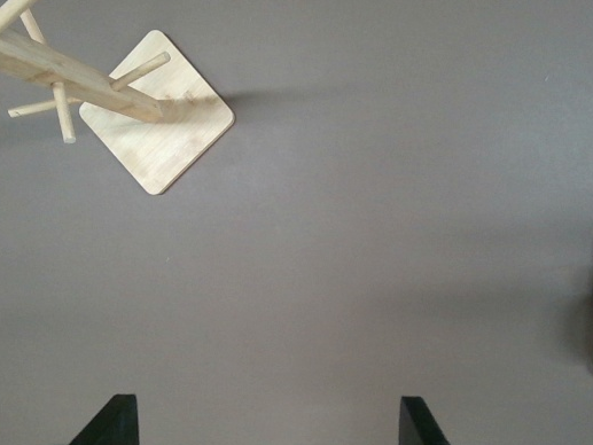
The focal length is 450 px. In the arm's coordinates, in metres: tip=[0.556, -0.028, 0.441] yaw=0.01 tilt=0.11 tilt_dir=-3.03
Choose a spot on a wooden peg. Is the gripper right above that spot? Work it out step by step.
Wooden peg: at (13, 6)
Spot straight below the gripper: (326, 265)
Error right in the image ~ -0.181 m
Error up in the image ~ 0.212 m
Image right, in the arm's axes = (cos(yaw), sin(yaw)) = (cos(0.01), sin(0.01)) = (1.000, 0.010)
Image up, in the arm's axes = (-sin(yaw), cos(yaw)) = (-0.010, 1.000)
Move = error right * image right + error up * image up = -0.181 * (1.000, 0.010) + 0.212 * (-0.010, 1.000) = (-0.183, 0.210) m
Target = tip + move = (0.556, -0.028) + (-0.183, 0.210) = (0.373, 0.182) m
Length of the move = sqrt((-0.183)**2 + 0.210**2) = 0.279 m
Lined up (within 0.02 m)? 0.279 >= 0.02, so no
